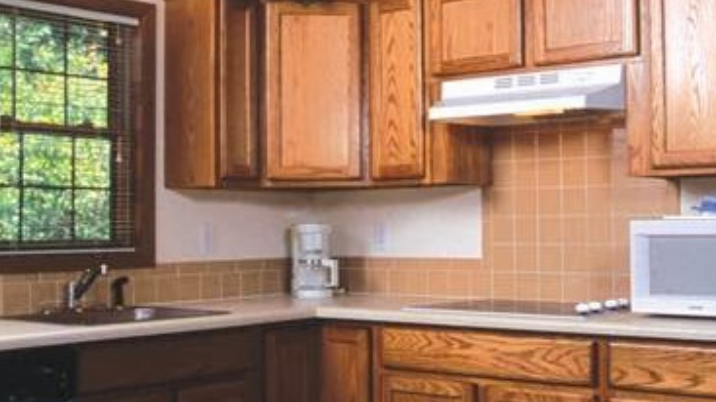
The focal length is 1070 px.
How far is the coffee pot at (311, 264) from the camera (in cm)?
440.6
